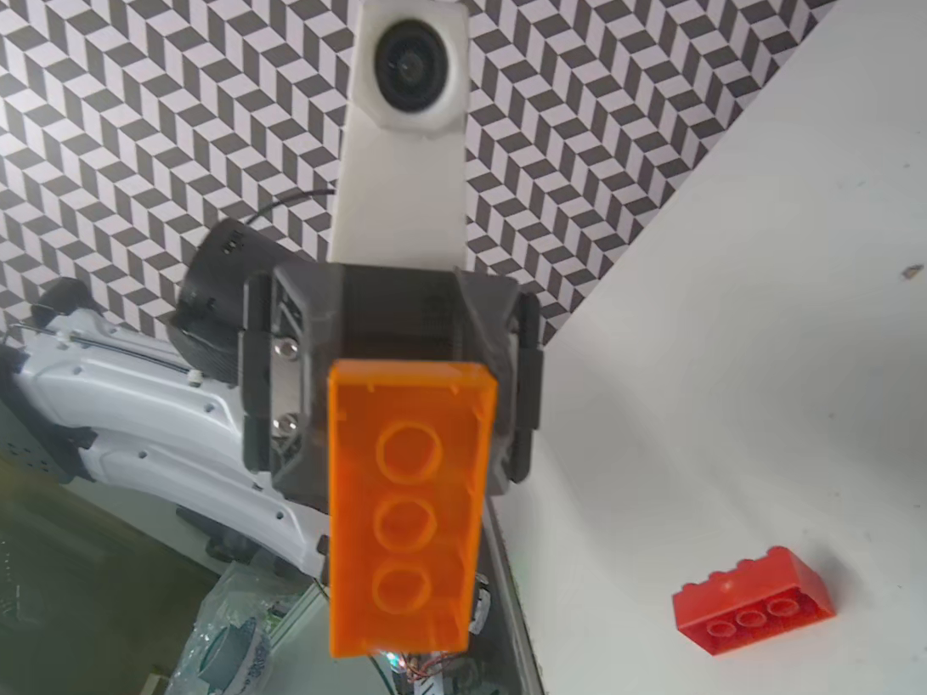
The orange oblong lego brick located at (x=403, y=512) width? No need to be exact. About 3 cm across.
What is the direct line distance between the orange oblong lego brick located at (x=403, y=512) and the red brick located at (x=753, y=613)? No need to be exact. Roughly 23 cm in a straight line.
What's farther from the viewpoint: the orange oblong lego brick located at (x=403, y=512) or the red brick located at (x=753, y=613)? The red brick is further.
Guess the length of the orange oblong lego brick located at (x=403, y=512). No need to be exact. Around 6 cm long.
